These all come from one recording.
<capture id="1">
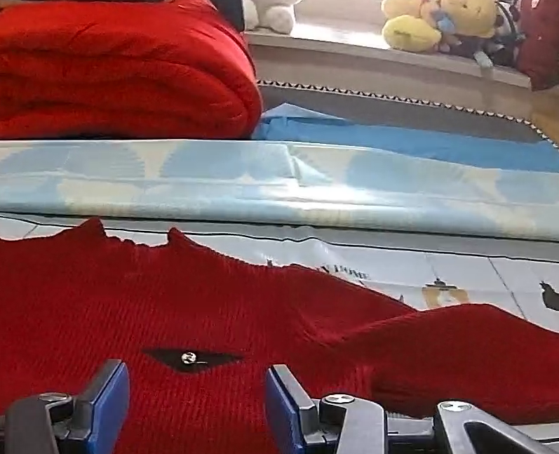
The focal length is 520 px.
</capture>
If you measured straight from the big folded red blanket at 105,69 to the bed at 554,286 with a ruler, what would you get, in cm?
77.1 centimeters

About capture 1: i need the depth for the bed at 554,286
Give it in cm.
63.6 centimeters

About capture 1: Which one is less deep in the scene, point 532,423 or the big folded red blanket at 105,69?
point 532,423

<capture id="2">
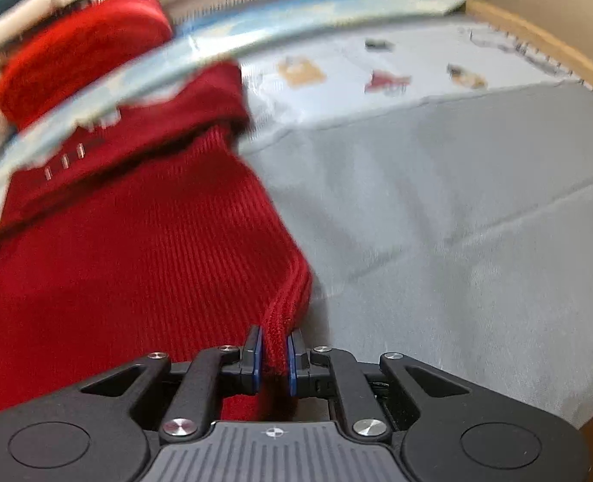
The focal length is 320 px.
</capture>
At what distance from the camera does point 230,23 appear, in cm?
73.5 centimeters

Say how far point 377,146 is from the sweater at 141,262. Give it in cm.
25.9 centimeters

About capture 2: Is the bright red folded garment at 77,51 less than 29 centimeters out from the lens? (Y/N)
N

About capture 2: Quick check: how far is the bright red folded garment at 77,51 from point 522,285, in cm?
102.1 centimeters

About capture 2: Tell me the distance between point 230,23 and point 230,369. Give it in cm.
92.6 centimeters

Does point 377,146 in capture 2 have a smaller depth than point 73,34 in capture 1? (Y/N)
Y

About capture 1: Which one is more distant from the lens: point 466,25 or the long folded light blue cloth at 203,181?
point 466,25

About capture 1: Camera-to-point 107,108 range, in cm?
88.0 centimeters

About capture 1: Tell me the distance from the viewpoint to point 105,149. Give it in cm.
85.4 centimeters

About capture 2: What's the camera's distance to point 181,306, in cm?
22.9 centimeters

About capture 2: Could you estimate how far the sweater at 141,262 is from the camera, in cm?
26.3 centimeters

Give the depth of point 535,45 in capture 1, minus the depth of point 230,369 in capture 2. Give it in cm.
125.4 centimeters

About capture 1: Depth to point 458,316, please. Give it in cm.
48.7 centimeters

